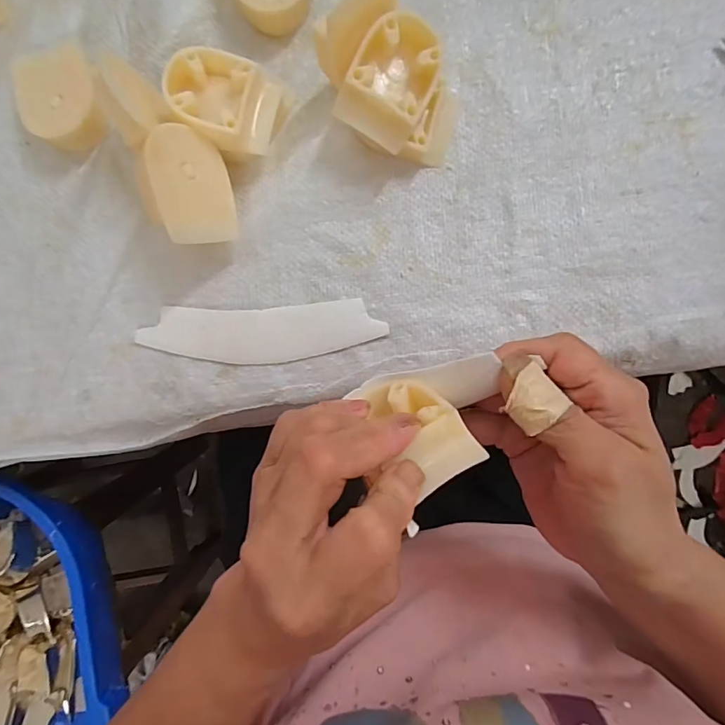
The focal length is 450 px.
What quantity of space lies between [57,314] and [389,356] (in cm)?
21.5

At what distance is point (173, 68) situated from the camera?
24.9cm

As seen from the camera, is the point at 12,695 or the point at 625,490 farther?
the point at 12,695

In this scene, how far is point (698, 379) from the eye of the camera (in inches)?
37.87

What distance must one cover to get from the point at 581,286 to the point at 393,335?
0.121 m

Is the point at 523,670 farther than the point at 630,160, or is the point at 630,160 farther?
the point at 630,160

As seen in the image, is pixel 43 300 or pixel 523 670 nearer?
pixel 523 670

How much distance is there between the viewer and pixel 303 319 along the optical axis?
0.940 feet

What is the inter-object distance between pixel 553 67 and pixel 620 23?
0.162 feet

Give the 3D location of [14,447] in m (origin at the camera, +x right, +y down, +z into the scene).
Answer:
(-0.231, 0.056, 0.296)

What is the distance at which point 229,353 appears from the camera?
28.9 centimetres

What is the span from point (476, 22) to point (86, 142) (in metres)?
0.259

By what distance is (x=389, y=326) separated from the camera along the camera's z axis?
11.23 inches

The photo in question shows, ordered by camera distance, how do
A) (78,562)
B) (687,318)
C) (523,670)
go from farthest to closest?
(78,562)
(687,318)
(523,670)

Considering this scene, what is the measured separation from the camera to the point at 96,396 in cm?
29.2

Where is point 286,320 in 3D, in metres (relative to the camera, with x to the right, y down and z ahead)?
(-0.049, -0.027, 0.288)

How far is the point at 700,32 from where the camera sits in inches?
10.99

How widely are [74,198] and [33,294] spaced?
68 mm

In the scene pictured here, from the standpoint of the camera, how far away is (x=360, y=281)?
0.941 feet

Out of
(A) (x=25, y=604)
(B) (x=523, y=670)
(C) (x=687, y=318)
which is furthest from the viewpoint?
(A) (x=25, y=604)

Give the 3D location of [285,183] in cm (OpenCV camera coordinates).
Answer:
(-5.0, -11.5, 28.7)

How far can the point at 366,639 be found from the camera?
24.1 cm

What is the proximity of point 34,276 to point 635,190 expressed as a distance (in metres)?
0.388
